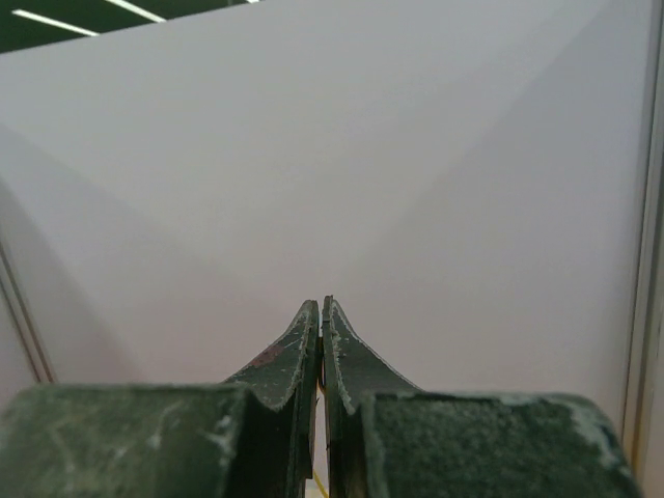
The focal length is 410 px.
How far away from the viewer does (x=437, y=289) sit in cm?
70.5

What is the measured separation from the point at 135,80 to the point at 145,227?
263 mm

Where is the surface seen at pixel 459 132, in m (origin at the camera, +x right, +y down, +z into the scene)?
(0.194, -0.183, 0.618)

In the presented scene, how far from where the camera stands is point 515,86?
1.915ft

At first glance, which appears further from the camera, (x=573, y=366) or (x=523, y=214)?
(x=573, y=366)

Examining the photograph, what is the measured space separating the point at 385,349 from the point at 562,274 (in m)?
0.33

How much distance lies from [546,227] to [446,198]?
0.531 feet

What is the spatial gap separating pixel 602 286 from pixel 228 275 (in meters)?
0.64

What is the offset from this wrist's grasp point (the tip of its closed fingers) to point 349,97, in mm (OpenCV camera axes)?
(31, -262, 481)

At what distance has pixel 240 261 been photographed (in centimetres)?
76.0

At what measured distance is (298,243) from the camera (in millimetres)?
727

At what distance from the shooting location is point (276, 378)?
79mm

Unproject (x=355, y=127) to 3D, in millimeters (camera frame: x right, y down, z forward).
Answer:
(37, -199, 644)

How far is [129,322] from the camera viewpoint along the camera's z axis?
2.809ft

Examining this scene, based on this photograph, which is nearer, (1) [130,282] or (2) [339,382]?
(2) [339,382]

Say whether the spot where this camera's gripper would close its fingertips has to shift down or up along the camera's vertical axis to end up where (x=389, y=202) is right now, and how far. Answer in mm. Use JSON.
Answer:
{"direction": "up", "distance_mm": 102}

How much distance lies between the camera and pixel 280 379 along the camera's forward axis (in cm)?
7.8

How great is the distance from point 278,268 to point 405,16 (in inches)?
17.88

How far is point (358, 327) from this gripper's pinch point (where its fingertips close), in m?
0.62

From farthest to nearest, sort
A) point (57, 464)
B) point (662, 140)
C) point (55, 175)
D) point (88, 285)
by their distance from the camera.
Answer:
point (88, 285) → point (55, 175) → point (662, 140) → point (57, 464)

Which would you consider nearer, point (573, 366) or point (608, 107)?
point (608, 107)

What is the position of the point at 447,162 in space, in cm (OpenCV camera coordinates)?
(18.1, -14.1, 63.6)

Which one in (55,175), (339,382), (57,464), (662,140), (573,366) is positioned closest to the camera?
(57,464)

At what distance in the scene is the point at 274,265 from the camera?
74.9 cm

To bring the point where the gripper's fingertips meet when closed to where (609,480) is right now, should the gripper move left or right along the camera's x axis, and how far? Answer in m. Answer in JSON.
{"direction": "right", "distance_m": 0.024}

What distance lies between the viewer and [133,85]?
691 millimetres

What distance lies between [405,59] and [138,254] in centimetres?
60.4
